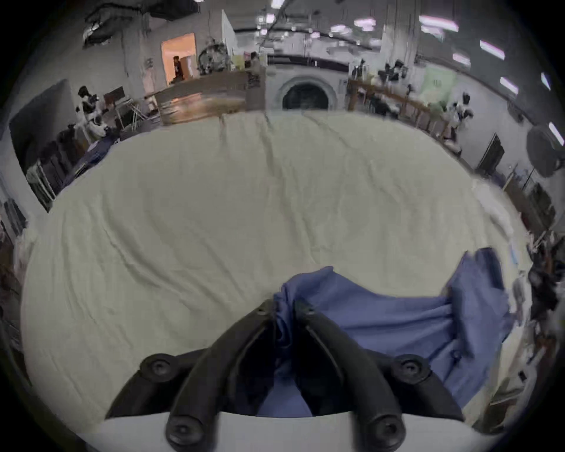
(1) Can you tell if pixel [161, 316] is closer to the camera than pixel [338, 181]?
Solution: Yes
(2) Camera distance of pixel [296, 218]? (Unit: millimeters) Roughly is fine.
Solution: That's 231mm.
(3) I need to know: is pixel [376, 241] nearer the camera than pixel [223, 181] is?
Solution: Yes
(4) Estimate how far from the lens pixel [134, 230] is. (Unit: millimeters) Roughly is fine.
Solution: 198mm from the camera.
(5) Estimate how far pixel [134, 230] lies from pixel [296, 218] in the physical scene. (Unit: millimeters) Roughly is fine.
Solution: Estimated: 257mm.
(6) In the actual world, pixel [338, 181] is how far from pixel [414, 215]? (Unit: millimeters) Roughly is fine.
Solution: Somewhere around 160mm.
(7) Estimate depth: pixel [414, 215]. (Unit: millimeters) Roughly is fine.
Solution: I'd say 251mm.
